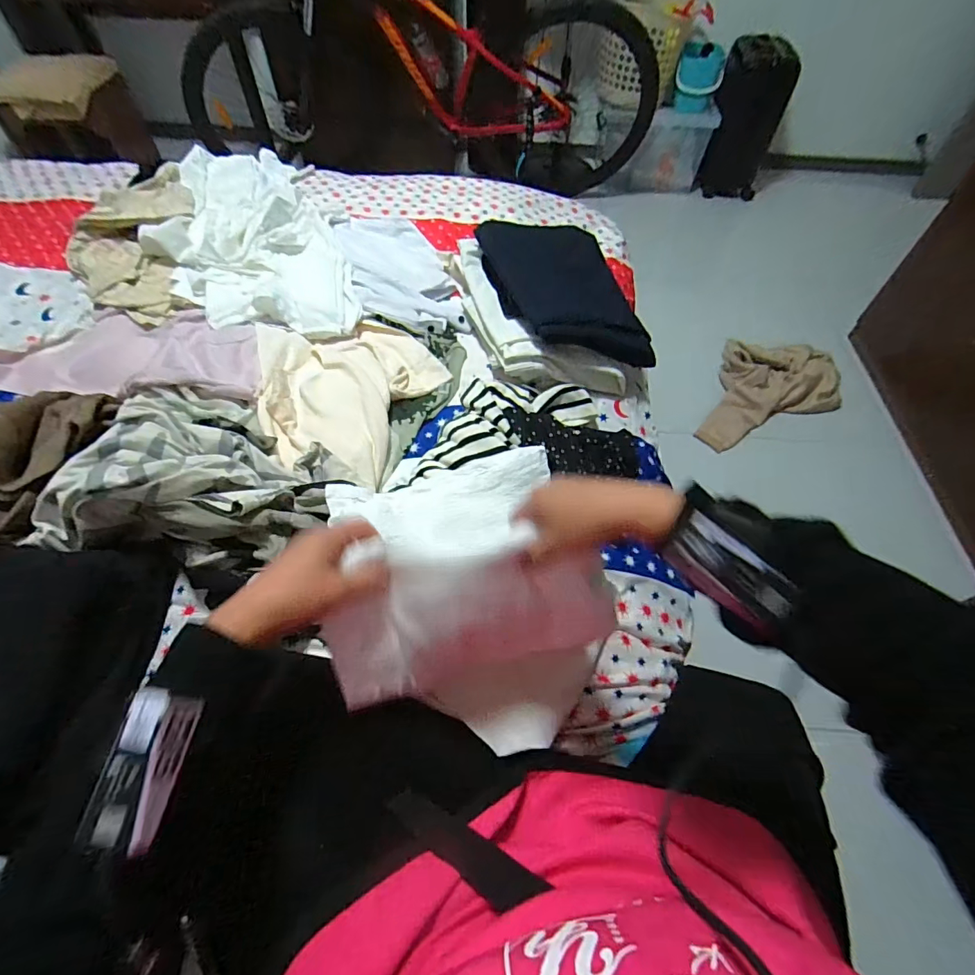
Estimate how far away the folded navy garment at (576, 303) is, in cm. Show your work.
Edges: (477, 227), (654, 366)
Real span ≈ 38.7 cm
Span in the image = √((654 − 477)² + (366 − 227)²) = 225 px
Focal length ≈ 480 px
Depth = focal length × real span ÷ span in the image = 480 × 38.7 ÷ 225 = 82.6 cm
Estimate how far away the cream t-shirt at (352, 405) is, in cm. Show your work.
Edges: (260, 378), (451, 378)
Real span ≈ 28.1 cm
Span in the image = 451 − 260 = 191 px
Depth = focal length × real span ÷ span in the image = 480 × 28.1 ÷ 191 = 70.6 cm
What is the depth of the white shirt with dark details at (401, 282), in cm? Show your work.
Edges: (334, 225), (469, 330)
Real span ≈ 31.1 cm
Span in the image = √((469 − 334)² + (330 − 225)²) = 171 px
Depth = focal length × real span ÷ span in the image = 480 × 31.1 ÷ 171 = 87.3 cm
